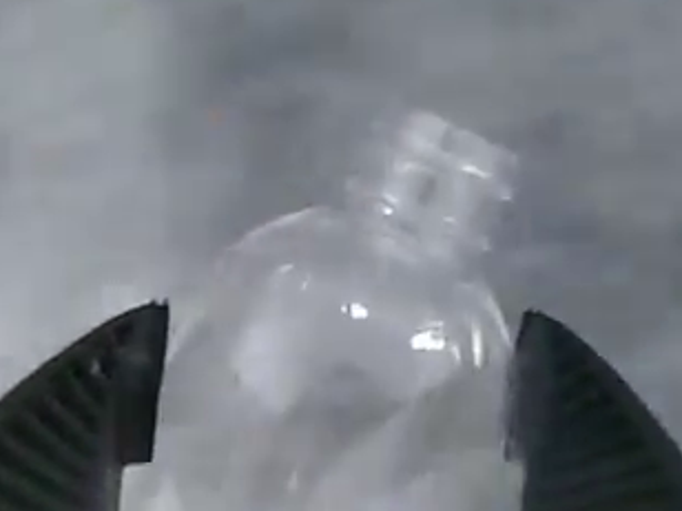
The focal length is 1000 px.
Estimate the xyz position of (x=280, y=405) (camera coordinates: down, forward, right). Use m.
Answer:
(0.023, 0.155, -0.009)

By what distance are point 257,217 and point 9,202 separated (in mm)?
43

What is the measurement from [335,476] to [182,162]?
55mm

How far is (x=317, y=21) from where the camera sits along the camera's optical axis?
0.150 meters

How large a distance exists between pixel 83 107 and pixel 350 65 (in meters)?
0.044

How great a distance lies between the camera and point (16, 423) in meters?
0.104

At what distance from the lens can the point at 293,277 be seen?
15.9 cm

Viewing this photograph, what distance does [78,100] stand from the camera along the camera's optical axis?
15.9cm

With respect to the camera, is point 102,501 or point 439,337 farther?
point 439,337

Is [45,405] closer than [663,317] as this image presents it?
Yes

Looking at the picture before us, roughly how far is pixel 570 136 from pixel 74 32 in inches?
3.13

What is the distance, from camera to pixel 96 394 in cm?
11.1

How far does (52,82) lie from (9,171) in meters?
0.017

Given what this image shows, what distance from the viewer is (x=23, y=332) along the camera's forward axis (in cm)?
16.8

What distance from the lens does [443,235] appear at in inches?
6.09

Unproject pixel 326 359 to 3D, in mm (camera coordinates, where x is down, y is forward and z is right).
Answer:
(16, 155, -2)

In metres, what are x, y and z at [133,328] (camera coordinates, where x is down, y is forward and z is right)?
(0.009, 0.122, -0.025)

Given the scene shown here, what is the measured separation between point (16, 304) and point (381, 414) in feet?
0.210

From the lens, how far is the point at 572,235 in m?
0.149

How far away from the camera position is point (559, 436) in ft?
0.367
